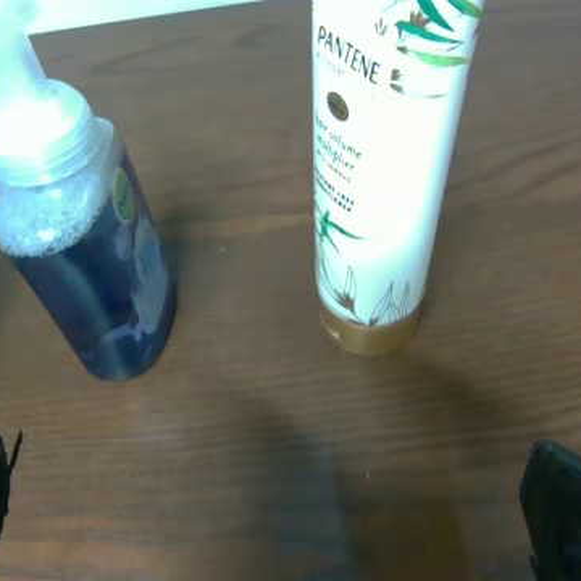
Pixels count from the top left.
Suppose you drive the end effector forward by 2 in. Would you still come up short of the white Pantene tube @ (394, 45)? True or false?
True
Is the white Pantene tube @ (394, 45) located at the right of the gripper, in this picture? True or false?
True
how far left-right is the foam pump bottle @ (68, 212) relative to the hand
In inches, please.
Left by 2.8 in
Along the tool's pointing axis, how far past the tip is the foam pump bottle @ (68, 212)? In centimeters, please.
Around 11.1 cm
